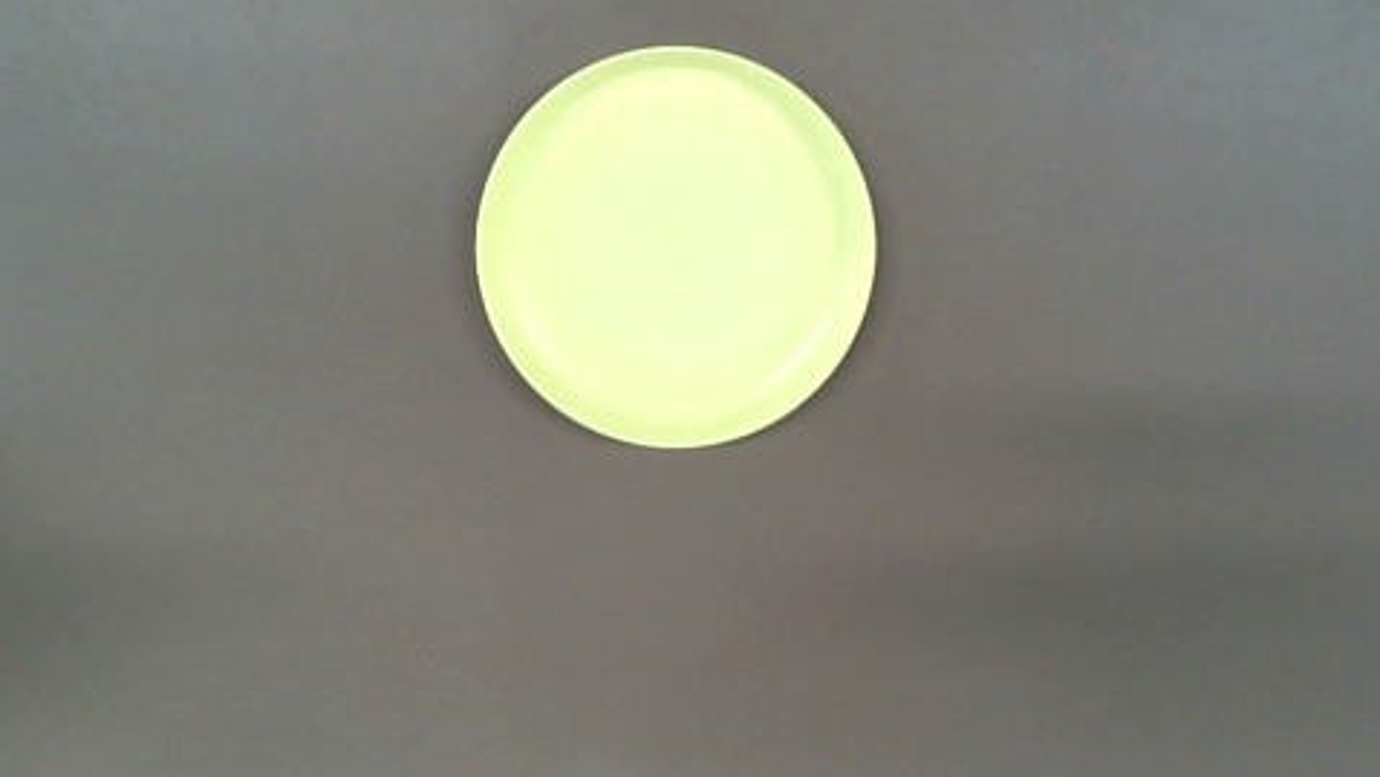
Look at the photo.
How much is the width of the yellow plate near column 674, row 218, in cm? ~18.5 cm
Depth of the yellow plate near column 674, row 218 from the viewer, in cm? ~52.7 cm
